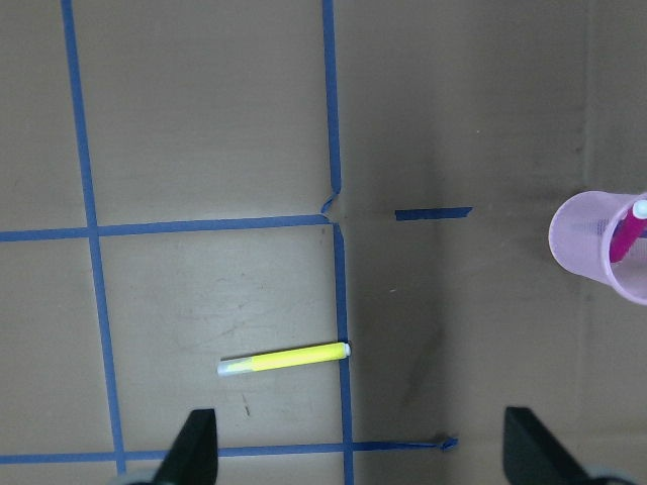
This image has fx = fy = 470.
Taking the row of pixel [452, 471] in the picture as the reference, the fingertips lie above it.
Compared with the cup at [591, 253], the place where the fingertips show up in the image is lower.
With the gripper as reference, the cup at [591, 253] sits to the right.
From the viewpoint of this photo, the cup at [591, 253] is 0.377 m away.
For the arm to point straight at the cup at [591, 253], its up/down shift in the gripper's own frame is 0.027 m up.
